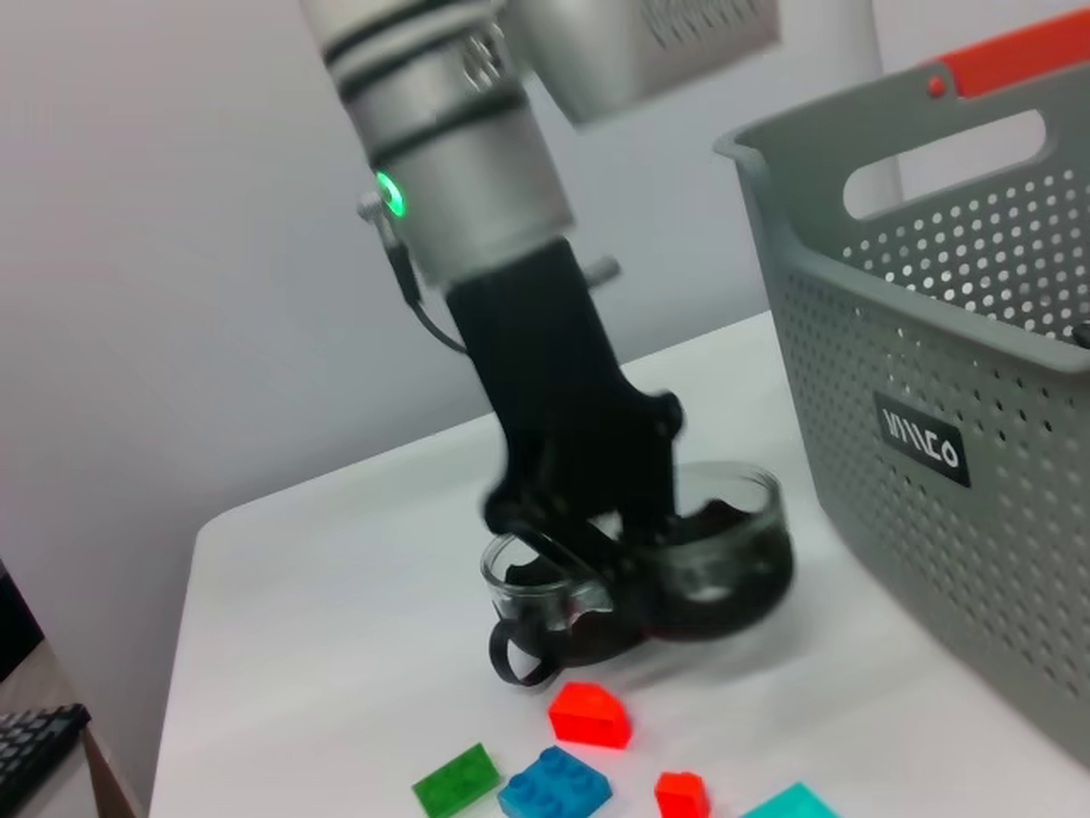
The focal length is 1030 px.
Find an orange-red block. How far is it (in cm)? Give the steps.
Pixel: (585, 714)
Edges: (551, 708), (627, 719)
Size in pixels = √((627 − 551)² + (719 − 708)²) = 77 px
Real size ≈ 3.3 cm
Distance = focal length × real size ÷ size in pixels = 1030 × 3.3 ÷ 77 = 44.1 cm
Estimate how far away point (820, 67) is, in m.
0.818
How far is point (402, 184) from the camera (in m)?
0.357
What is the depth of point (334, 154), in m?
0.753
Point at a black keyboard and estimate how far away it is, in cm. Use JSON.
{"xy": [40, 737], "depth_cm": 93.7}
